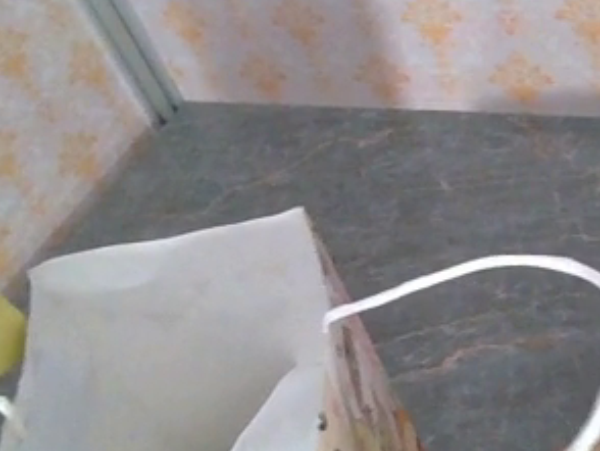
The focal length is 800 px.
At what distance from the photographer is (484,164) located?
2.262 feet

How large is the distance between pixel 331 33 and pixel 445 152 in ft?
0.529

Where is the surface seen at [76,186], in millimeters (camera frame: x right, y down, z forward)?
(-231, -38, 891)

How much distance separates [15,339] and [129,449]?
2.57 inches

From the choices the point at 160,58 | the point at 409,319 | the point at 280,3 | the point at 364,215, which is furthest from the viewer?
the point at 160,58

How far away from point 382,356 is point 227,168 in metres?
0.321

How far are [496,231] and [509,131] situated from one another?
0.418ft

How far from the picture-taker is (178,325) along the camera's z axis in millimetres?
304

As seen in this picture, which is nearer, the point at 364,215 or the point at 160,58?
the point at 364,215

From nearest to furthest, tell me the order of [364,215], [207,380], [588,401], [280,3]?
[207,380]
[588,401]
[364,215]
[280,3]

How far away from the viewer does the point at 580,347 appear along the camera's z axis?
20.27 inches

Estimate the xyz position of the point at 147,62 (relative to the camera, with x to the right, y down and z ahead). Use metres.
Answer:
(-0.161, -0.175, 0.923)

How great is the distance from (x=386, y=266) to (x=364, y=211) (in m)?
0.077

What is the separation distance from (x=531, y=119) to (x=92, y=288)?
0.509 m

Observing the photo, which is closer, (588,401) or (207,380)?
(207,380)

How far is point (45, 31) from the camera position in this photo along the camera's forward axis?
848 millimetres

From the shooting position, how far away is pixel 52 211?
34.18 inches

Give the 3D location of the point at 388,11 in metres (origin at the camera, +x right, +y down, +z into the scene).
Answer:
(0.081, -0.189, 0.725)

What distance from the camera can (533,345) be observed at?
531 mm

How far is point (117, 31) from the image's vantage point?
0.895 metres

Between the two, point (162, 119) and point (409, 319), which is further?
point (162, 119)

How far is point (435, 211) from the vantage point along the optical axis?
668mm

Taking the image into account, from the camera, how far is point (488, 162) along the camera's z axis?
0.690 m
